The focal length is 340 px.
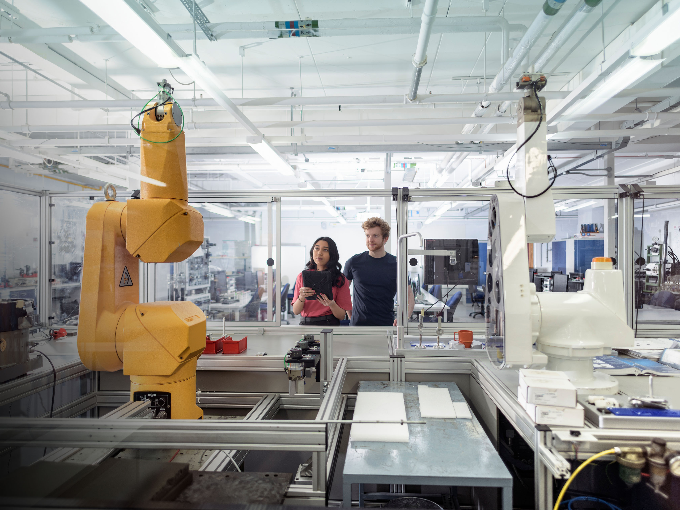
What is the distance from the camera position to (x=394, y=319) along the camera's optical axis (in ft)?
8.18

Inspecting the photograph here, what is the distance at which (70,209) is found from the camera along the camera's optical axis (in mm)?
2175

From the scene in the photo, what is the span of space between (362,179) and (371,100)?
3.85m

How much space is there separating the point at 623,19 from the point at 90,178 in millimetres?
3509

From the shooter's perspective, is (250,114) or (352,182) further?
(352,182)

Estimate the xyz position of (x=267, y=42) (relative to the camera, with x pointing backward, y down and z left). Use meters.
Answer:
(-2.72, -1.69, 0.57)

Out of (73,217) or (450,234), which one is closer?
(73,217)

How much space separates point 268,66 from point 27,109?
1805 millimetres

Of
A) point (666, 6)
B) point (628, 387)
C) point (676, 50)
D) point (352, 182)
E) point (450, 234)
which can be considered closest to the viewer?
point (628, 387)

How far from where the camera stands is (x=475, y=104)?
3759 mm

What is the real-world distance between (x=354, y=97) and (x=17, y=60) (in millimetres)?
1955

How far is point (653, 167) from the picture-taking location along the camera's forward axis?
4.88 m

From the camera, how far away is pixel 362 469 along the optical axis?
109cm

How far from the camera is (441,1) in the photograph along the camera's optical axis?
2169 mm

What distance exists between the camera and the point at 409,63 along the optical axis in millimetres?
3043

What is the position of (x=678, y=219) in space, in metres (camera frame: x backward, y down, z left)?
(-3.13, -0.34, -3.24)

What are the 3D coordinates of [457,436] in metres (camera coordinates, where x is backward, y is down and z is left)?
(-1.27, 0.69, -0.45)

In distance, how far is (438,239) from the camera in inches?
92.0

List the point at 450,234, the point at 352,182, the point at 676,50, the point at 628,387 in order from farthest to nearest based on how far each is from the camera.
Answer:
the point at 450,234 → the point at 352,182 → the point at 676,50 → the point at 628,387

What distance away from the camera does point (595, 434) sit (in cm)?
93

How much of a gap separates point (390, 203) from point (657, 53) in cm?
287

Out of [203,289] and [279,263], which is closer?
[279,263]

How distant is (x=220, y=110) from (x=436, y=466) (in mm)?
4240
